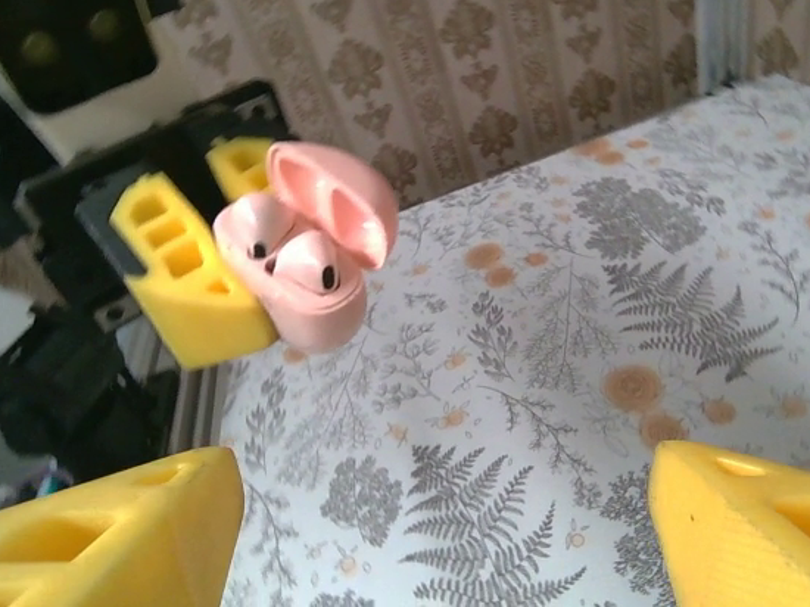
- the charging case at pixel (335, 195) up/down offset (gripper frame): up 24 mm
- the charging case at pixel (335, 195) left/right from fingers: left 27 mm
- the charging case at pixel (335, 195) depth value: 144 mm
- the small glossy salmon-pink earbud at pixel (305, 261) relative to gripper: left 32 mm / up 12 mm / forward 53 mm
